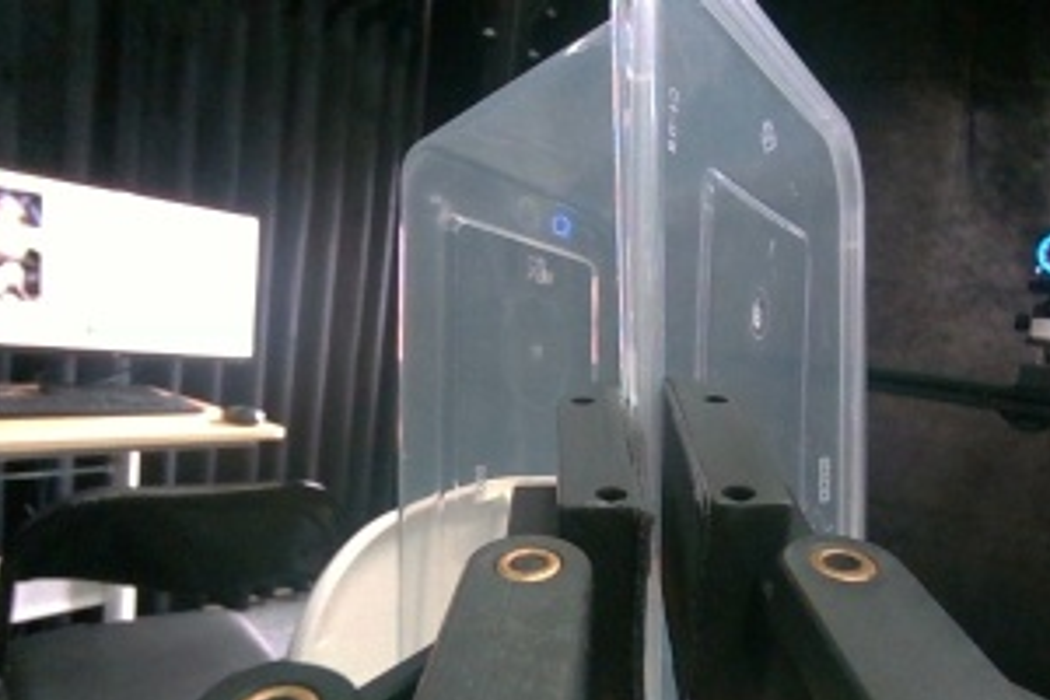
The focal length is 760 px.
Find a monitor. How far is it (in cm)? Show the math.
Location: (89, 267)
Endpoints: (92, 349), (101, 191)
Size in the image = √((101 − 92)² + (349 − 191)²) = 158 px
Physical size ≈ 33.5 cm
Distance = focal length × physical size ÷ size in the image = 760 × 33.5 ÷ 158 = 161.1 cm
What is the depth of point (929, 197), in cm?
123.2
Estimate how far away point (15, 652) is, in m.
1.156
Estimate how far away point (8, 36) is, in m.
1.725
